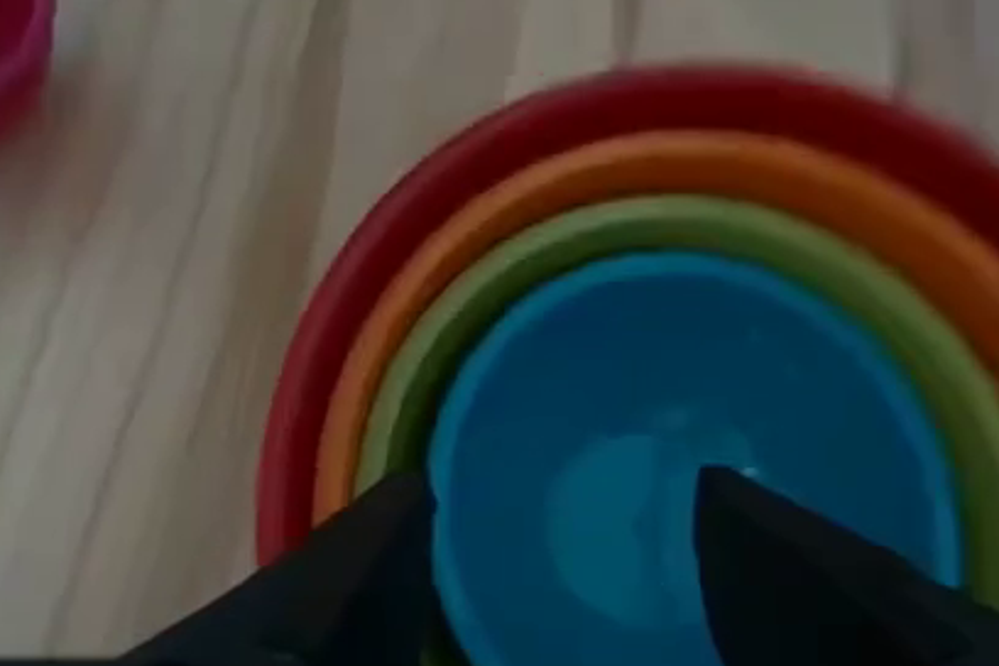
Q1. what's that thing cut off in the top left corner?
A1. part of a pink, rounded object

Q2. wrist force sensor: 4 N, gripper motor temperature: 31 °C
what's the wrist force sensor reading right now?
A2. the wrist force sensor reads 4 N.

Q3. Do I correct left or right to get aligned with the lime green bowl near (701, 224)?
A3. right

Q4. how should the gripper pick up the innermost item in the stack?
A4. pinch it gently by the rim and lift straight up so the ones around it stay put.

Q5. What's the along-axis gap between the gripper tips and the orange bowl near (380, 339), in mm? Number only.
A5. 98

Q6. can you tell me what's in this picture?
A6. a dim view of red, orange, green and blue bowls nested together on a wooden surface, with dark gripper fingers at the bottom and part of a pink object in the top left corner.

